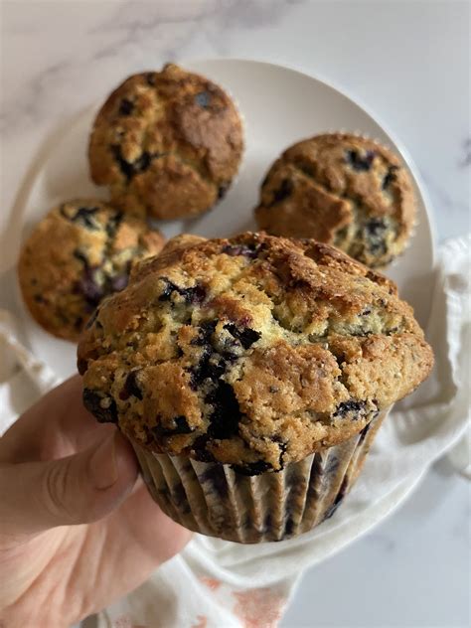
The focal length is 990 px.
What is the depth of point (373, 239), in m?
0.397
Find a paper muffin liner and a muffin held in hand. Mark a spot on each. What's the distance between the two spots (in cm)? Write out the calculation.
Paper muffin liner: pixel (255, 494), depth ≈ 27.5 cm
Muffin held in hand: pixel (251, 377), depth ≈ 25.2 cm
Offset in the image plane ≈ 3.4 cm
Depth offset = 27.5 - 25.2 = 2.3 cm
Straight-line distance = sqrt(offset in the image plane^2 + depth offset^2) = sqrt(3.4^2 + 2.3^2) = 4.1 cm
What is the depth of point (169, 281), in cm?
26.5
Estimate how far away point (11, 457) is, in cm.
36.9
